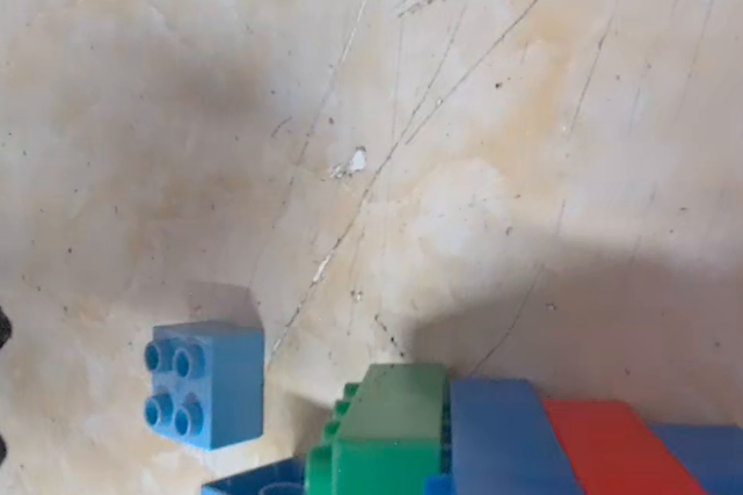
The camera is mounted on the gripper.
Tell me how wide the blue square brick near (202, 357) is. 0.036 m.
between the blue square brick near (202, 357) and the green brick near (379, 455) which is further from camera The blue square brick.
